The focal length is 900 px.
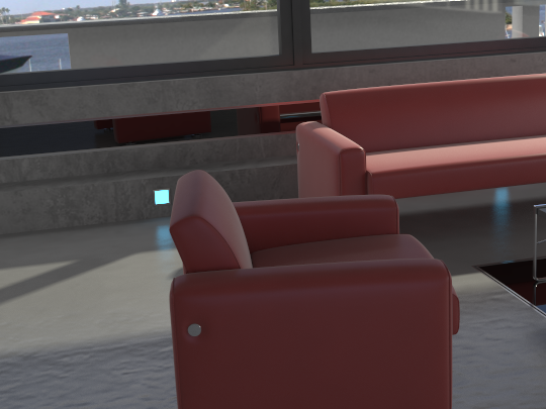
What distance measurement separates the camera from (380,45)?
7.19m

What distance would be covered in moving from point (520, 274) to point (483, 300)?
48 centimetres

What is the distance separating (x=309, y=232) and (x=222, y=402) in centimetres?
113

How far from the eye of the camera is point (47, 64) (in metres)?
6.62

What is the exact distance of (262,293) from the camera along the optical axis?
325 centimetres

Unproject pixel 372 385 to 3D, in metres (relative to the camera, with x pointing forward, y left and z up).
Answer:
(3.36, -0.37, -0.67)

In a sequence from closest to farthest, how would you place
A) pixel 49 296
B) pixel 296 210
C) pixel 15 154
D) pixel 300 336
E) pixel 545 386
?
pixel 300 336, pixel 545 386, pixel 296 210, pixel 49 296, pixel 15 154

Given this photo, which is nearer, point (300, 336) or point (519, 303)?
point (300, 336)

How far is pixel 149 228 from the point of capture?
20.8 feet

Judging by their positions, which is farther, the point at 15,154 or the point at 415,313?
the point at 15,154

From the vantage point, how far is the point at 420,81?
7.19m

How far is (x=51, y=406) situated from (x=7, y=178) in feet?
10.3

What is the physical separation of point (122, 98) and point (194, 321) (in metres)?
3.71

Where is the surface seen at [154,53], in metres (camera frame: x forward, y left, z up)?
(6.78, 0.90, 1.15)

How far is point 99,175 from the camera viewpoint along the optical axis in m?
6.71

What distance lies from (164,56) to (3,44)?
1.17 metres

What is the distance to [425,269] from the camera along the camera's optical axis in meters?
3.30

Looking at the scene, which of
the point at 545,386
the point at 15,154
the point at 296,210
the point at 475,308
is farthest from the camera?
the point at 15,154

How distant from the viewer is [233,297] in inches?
128

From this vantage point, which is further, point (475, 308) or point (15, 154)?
point (15, 154)

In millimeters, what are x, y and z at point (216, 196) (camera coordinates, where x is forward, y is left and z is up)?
(3766, 235, 35)

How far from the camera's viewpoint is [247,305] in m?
3.25

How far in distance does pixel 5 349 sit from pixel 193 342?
61.1 inches
